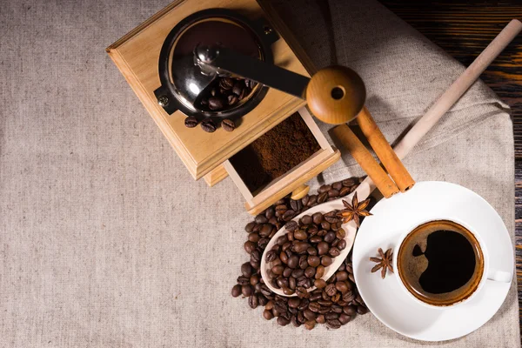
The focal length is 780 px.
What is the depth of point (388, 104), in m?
0.750
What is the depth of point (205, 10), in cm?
66.1
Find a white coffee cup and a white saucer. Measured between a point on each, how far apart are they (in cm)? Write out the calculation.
White coffee cup: pixel (483, 276), depth ≈ 66.8 cm
White saucer: pixel (405, 220), depth ≈ 70.7 cm
Offset across the image ≈ 7.5 cm
Depth offset = 70.7 − 66.8 = 3.9 cm
Distance = √(offset across the image² + depth offset²) = √(7.5² + 3.9²) = 8.5 cm
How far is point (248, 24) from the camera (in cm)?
65.6
